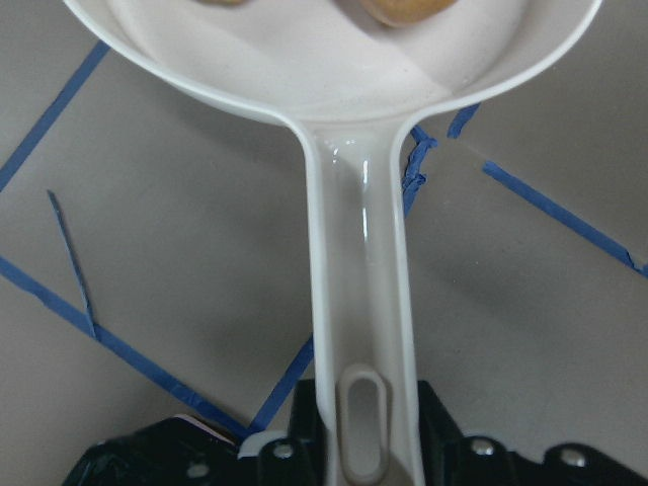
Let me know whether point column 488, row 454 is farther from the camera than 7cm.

yes

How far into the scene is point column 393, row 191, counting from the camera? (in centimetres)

15.0

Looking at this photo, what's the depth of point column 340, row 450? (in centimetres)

11.1

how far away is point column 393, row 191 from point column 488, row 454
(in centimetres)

7.9

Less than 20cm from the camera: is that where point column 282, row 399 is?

no

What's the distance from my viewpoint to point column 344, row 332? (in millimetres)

145

